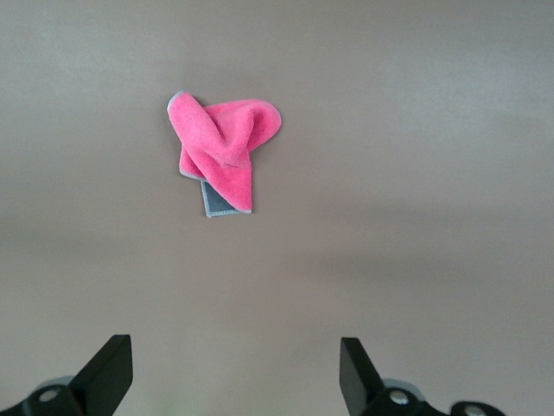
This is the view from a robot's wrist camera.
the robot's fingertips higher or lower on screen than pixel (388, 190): Lower.
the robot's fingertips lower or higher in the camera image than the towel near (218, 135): Lower.
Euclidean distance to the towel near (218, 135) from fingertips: 35.5cm.
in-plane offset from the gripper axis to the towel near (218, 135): Left by 4.5cm, up by 12.9cm.
